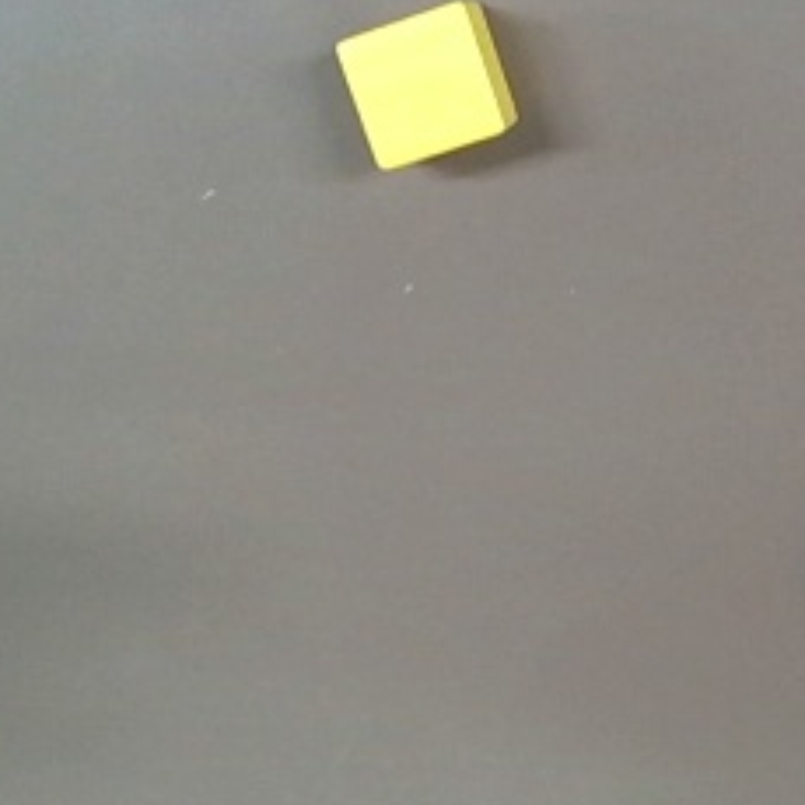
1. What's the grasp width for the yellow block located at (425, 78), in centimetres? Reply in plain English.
5.4 cm or so.
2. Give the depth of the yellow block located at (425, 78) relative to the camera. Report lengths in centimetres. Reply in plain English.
It's roughly 49.3 cm from the lens.
